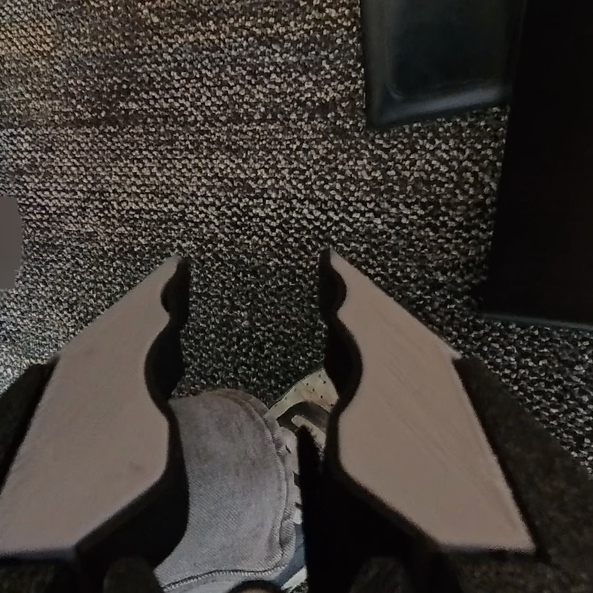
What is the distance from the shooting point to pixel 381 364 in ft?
0.306

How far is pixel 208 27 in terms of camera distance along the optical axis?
40.7cm

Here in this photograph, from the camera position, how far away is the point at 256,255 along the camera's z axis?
0.397m

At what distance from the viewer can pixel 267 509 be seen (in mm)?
275

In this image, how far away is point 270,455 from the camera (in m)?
0.295

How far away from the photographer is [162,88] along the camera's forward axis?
42.1cm

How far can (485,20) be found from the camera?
33.2cm
